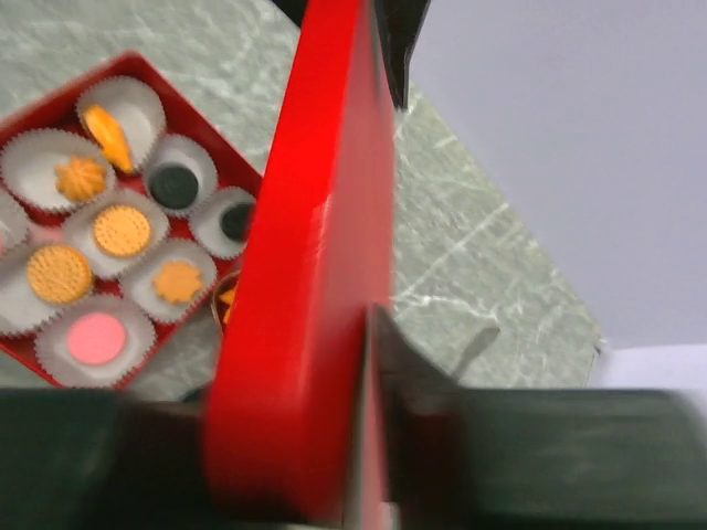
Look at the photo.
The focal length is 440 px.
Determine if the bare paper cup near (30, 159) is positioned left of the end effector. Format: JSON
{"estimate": true}
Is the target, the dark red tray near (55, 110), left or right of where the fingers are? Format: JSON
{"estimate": "left"}
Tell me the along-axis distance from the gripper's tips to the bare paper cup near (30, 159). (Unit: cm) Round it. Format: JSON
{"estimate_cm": 21}
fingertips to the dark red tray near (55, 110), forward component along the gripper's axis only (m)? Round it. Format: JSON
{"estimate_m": 0.25}
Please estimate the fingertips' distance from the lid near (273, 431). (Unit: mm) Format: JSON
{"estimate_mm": 95}
